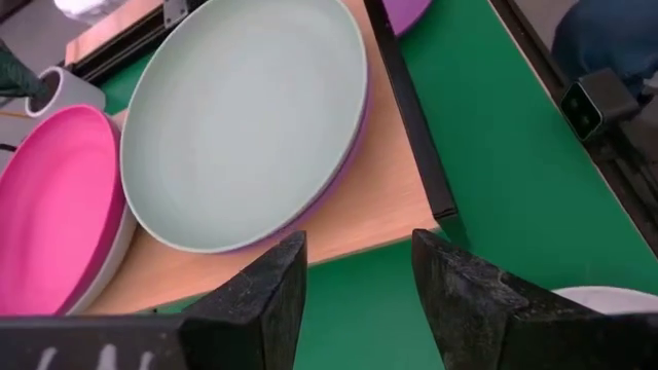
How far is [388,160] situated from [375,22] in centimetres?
8.3

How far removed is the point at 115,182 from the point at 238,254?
0.105 m

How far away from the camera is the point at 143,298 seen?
0.818ft

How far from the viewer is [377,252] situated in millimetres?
342

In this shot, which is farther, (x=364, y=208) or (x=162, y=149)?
(x=162, y=149)

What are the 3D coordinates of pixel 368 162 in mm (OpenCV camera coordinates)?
(23, -16, 210)

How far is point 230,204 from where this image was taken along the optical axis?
9.10 inches

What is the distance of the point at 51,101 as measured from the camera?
54.9cm

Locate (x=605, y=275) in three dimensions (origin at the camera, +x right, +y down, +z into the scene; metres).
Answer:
(0.219, 0.070, 0.264)

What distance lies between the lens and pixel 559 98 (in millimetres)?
316

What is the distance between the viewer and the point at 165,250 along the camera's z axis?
0.254m

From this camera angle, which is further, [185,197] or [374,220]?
[185,197]

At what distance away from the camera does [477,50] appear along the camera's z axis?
35.9cm

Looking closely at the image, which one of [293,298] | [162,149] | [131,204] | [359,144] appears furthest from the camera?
[162,149]

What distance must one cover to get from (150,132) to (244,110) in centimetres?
7.5

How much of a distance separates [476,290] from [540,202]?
0.277m

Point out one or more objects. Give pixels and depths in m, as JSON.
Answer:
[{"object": "mint plate", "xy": [247, 113], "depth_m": 0.259}]

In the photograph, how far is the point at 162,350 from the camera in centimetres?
3.6
